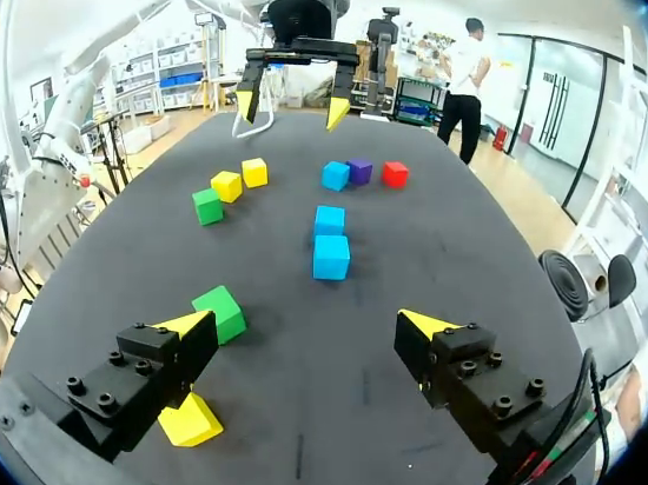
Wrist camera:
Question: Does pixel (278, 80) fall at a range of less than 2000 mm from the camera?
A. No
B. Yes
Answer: A.

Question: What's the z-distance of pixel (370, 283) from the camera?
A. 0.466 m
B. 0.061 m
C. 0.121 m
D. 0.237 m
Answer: D.

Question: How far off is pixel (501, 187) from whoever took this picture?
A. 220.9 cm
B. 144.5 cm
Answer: A.

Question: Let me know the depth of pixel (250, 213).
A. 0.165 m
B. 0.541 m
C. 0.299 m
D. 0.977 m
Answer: C.

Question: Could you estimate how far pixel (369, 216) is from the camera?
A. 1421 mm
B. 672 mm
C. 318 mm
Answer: C.

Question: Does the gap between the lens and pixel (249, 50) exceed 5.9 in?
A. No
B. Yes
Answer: B.

